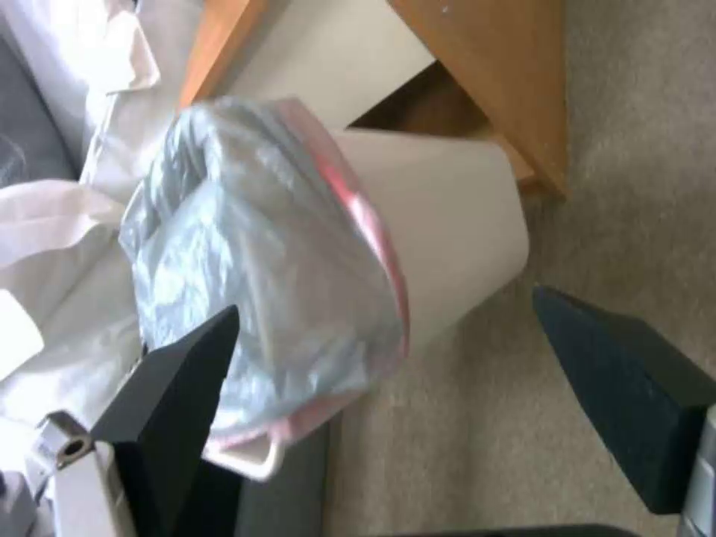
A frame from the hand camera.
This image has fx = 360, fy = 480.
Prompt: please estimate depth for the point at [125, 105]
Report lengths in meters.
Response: Roughly 0.589 m.

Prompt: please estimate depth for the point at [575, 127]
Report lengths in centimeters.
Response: Roughly 52.1 cm.

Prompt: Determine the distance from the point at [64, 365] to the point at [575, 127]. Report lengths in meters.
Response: Roughly 0.730 m.

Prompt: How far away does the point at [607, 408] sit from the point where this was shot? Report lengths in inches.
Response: Roughly 3.6 in.

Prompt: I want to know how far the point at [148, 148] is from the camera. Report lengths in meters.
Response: Roughly 0.593 m.

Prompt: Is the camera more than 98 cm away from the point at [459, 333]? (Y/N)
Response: N.

